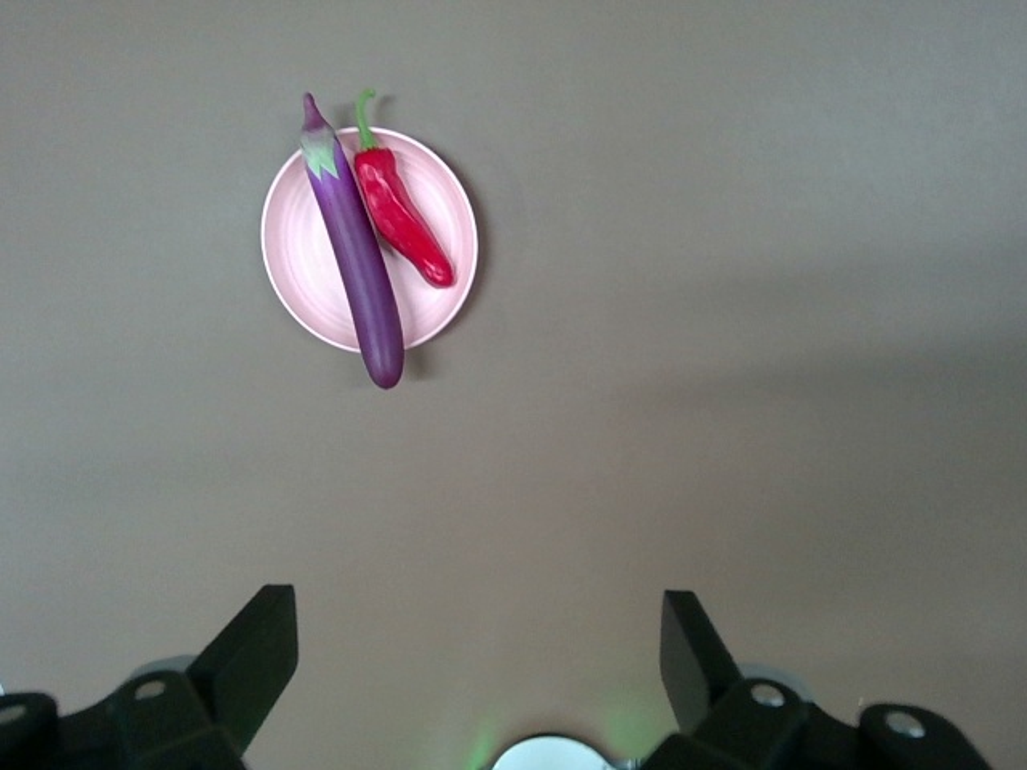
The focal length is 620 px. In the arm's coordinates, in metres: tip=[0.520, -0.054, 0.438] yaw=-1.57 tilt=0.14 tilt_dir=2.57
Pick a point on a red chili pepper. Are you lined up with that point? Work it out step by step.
Red chili pepper: pixel (393, 212)
Going straight down, the gripper lands at: (543, 362)
Gap right in the image ≈ -0.124 m
Gap up in the image ≈ 0.138 m
Image right, in the arm's axes = (cos(yaw), sin(yaw)) = (cos(-1.57), sin(-1.57)) = (0.001, -1.000)
Image up, in the arm's axes = (-sin(yaw), cos(yaw)) = (1.000, 0.001)
Move = gap right × image right + gap up × image up = -0.124 × (0.001, -1.000) + 0.138 × (1.000, 0.001) = (0.138, 0.124) m
Target = tip + move = (0.520, -0.054) + (0.138, 0.124) = (0.658, 0.070) m
Length of the move = √(0.138² + 0.124²) = 0.186 m
Lined up (within 0.02 m)? 0.186 ≥ 0.02, so no
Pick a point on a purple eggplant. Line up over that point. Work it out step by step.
Purple eggplant: pixel (350, 231)
Going straight down, the gripper lands at: (543, 362)
Gap right in the image ≈ -0.159 m
Gap up in the image ≈ 0.122 m
Image right, in the arm's axes = (cos(yaw), sin(yaw)) = (cos(-1.57), sin(-1.57)) = (0.001, -1.000)
Image up, in the arm's axes = (-sin(yaw), cos(yaw)) = (1.000, 0.001)
Move = gap right × image right + gap up × image up = -0.159 × (0.001, -1.000) + 0.122 × (1.000, 0.001) = (0.122, 0.159) m
Target = tip + move = (0.520, -0.054) + (0.122, 0.159) = (0.642, 0.105) m
Length of the move = √(0.122² + 0.159²) = 0.200 m
Lined up to begin with (within 0.02 m)? 0.200 ≥ 0.02, so no
